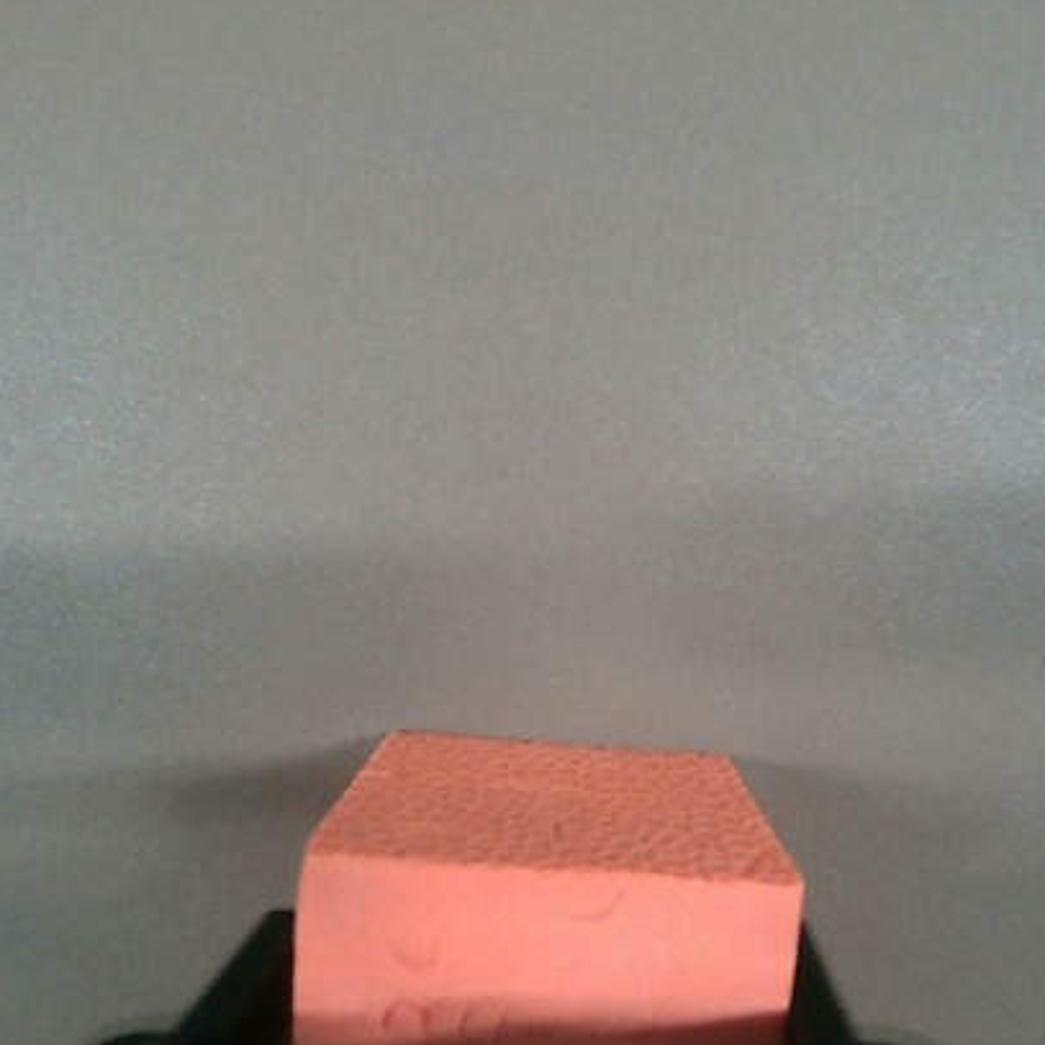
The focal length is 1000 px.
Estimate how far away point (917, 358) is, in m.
0.17
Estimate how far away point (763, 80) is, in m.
0.16
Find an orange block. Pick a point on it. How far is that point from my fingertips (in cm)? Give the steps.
Where the fingertips would meet: at (536, 993), depth ≈ 16.4 cm
Orange block: at (548, 933), depth ≈ 11.6 cm
Forward = object depth − fingertip depth = 11.6 − 16.4 = -4.8 cm
Right of the fingertips ≈ 0.4 cm
Down from the fingertips ≈ -2.5 cm
Total distance = √(forward² + right² + down²) = √((-4.8)² + 0.4² + (-2.5)²) = 5.4 cm
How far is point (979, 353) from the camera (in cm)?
16.7
